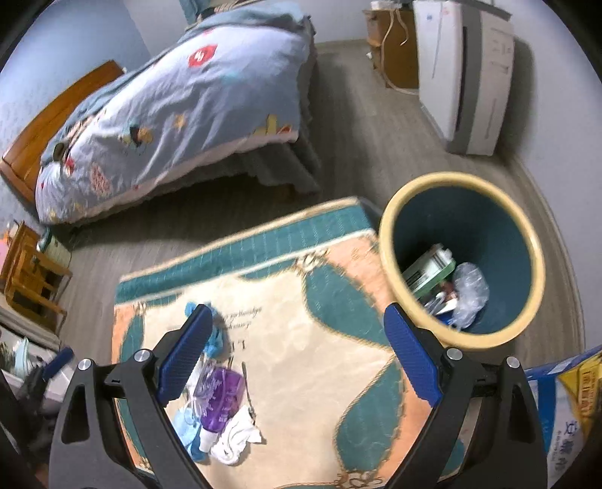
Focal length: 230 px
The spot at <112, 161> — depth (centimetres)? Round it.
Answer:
55cm
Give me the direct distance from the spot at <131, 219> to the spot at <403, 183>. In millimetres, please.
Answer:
1188mm
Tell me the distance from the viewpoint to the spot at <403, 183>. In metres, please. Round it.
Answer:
0.64m
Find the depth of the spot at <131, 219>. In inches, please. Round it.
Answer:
36in
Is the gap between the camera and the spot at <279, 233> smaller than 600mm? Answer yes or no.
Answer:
yes
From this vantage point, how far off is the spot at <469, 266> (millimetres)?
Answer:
326mm
